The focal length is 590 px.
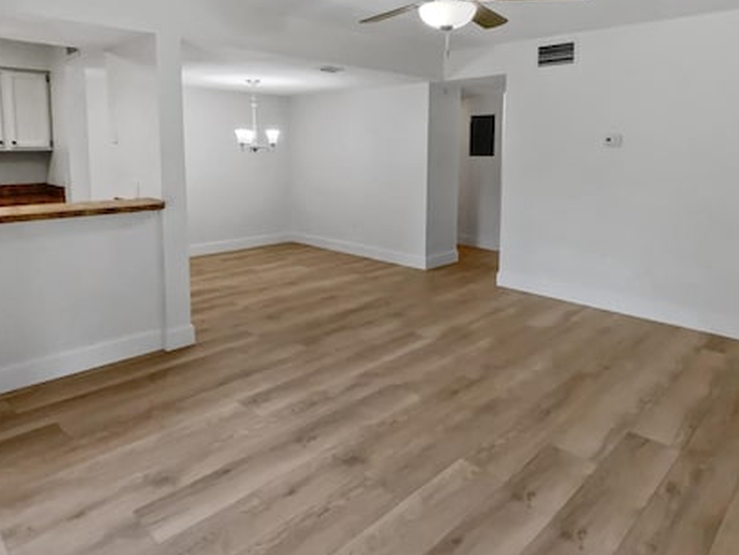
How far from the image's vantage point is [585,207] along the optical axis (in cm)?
572

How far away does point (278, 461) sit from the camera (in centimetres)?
273

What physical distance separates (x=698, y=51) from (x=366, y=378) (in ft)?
12.2

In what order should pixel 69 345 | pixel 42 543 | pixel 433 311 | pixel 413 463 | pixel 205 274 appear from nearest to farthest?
pixel 42 543, pixel 413 463, pixel 69 345, pixel 433 311, pixel 205 274

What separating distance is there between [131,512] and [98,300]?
2.00 metres

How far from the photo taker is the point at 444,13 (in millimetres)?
3262

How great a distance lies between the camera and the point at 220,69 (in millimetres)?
5939

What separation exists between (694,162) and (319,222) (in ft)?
16.2

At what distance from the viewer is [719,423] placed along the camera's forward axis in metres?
3.26

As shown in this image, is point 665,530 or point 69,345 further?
point 69,345

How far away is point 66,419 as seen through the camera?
10.3ft

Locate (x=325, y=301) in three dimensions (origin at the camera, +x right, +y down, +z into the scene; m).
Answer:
(-0.44, 0.25, 5.71)

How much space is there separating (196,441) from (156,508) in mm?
589

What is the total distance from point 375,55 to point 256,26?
1509 mm

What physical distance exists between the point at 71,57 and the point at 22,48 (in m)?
1.36

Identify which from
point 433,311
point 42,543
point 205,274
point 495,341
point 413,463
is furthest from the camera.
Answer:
point 205,274

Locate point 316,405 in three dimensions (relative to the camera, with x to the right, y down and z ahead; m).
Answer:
(-0.31, 0.75, 3.38)

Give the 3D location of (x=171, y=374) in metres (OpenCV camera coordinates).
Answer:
(-1.32, 0.65, 3.83)

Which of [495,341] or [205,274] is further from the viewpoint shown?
[205,274]

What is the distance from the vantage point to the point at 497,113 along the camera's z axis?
875 cm

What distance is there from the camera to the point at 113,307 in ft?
13.2

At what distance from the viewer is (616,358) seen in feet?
14.0

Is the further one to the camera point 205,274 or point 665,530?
point 205,274
